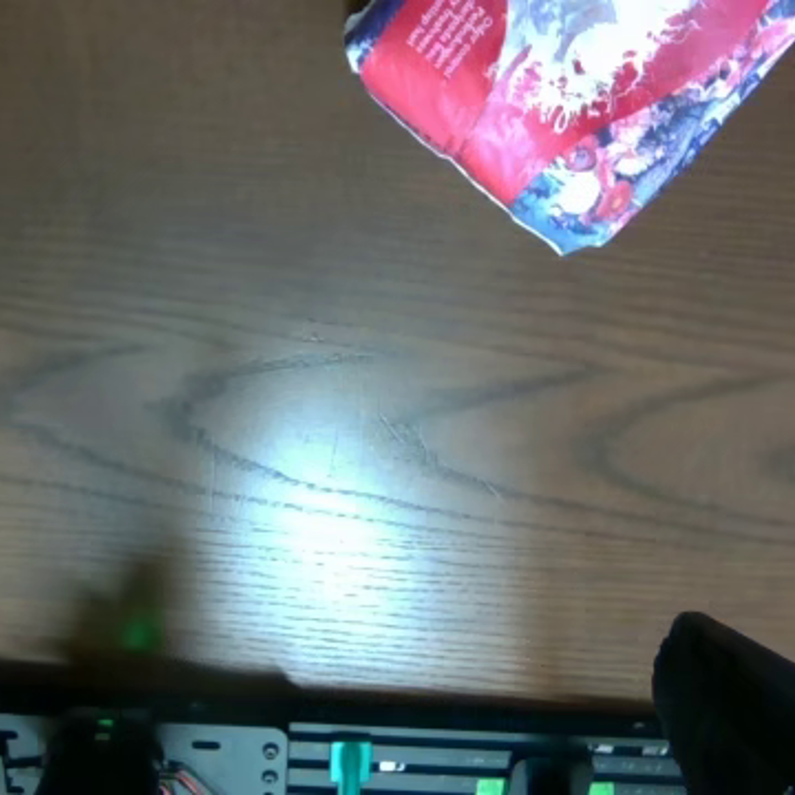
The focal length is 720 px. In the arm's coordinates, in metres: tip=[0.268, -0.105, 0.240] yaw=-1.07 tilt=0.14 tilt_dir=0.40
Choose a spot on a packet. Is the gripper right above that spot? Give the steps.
Packet: pixel (570, 96)
Spot straight below the gripper: (299, 300)
Error right in the image: about 0.094 m
Error up in the image: about 0.084 m
Image right, in the arm's axes = (cos(yaw), sin(yaw)) = (cos(-1.07), sin(-1.07)) = (0.480, -0.877)
Image up, in the arm's axes = (-sin(yaw), cos(yaw)) = (0.877, 0.480)
Move = error right * image right + error up * image up = 0.094 * (0.480, -0.877) + 0.084 * (0.877, 0.480) = (0.119, -0.042) m
Target = tip + move = (0.268, -0.105) + (0.119, -0.042) = (0.387, -0.147) m
Distance to move = sqrt(0.119^2 + (-0.042)^2) = 0.126 m
Lined up (within 0.02 m)? 0.126 >= 0.02, so no
